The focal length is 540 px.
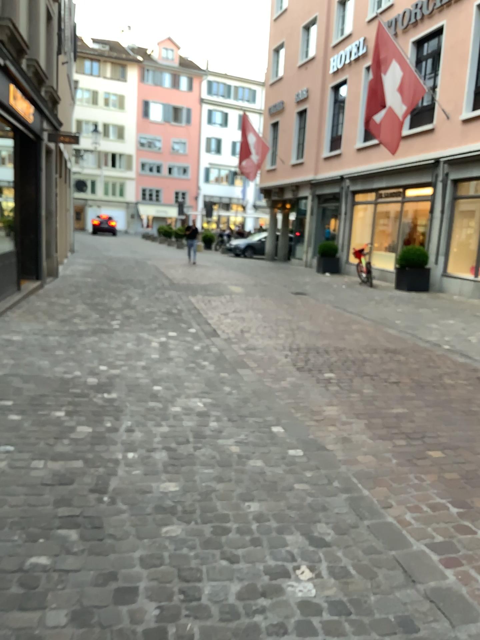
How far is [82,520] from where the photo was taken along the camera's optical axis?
7.88 ft

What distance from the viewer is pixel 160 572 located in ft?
6.80

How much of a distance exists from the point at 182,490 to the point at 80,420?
1.19 metres

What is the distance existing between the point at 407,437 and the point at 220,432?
50.0 inches

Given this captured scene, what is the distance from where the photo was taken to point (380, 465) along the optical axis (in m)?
3.20

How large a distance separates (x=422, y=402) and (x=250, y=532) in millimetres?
2499

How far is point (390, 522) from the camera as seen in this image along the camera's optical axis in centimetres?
256

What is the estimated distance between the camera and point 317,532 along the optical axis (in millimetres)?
2441

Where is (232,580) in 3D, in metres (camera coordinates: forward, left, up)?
(2.06, 0.03, -1.02)

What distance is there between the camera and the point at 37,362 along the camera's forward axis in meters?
4.88

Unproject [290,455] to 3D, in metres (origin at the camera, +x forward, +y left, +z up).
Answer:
(3.31, -0.31, -0.88)

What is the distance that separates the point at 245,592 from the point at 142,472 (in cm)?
109

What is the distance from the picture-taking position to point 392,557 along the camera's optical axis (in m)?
2.30

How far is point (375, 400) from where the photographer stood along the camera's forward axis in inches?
175

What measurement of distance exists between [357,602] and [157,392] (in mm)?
2611

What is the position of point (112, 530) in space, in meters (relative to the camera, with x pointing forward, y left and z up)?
(2.34, 0.55, -0.95)

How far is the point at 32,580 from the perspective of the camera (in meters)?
1.98
